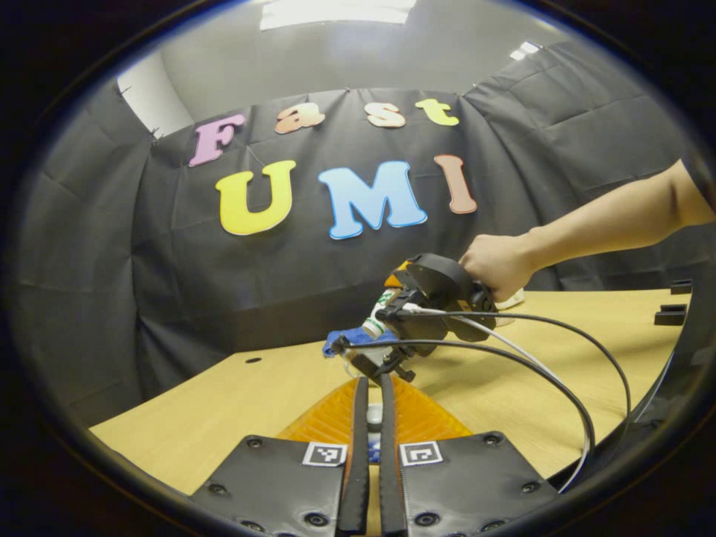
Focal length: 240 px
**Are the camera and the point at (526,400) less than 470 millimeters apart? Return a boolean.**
True

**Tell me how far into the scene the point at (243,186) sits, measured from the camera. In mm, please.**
865

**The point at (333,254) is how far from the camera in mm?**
858

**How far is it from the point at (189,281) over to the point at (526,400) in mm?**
1084

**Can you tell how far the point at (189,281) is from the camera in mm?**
796

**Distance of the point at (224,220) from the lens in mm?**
838

